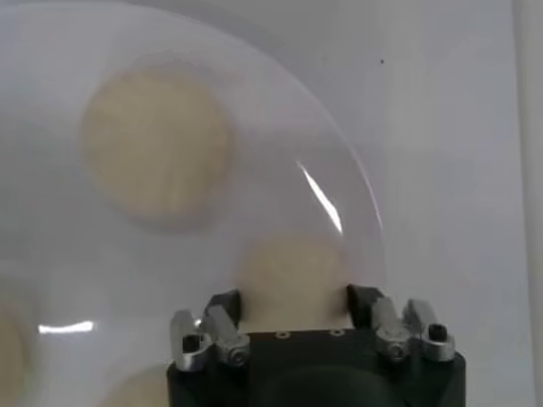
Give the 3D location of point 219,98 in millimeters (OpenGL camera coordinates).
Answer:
(-32, 64, -232)

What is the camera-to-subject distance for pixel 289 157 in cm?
24.9

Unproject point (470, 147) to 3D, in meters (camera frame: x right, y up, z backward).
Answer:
(0.171, 0.048, -0.320)

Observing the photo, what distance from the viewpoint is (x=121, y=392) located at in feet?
0.670

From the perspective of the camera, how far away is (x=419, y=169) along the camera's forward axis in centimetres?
29.9

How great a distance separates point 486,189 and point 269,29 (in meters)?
0.224

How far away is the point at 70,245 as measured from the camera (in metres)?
0.205

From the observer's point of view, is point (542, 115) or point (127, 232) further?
point (542, 115)

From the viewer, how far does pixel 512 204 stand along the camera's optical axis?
33.0 centimetres

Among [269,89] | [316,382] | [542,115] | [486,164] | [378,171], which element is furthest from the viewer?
[542,115]

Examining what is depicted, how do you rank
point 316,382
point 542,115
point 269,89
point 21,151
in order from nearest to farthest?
1. point 316,382
2. point 21,151
3. point 269,89
4. point 542,115

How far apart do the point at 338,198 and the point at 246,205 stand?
0.065 m

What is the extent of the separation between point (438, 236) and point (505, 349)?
0.381 feet

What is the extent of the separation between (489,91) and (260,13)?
0.718ft

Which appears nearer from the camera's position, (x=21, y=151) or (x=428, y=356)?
(x=428, y=356)

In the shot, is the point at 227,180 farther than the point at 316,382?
Yes

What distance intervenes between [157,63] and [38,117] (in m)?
0.071

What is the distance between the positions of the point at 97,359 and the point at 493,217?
1.046 ft

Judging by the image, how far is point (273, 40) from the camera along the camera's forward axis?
26.8 cm

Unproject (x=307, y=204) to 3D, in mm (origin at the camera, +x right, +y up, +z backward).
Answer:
(24, -1, -253)

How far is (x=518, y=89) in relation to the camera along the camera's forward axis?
349mm

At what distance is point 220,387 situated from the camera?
0.444 feet

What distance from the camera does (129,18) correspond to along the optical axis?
212 mm
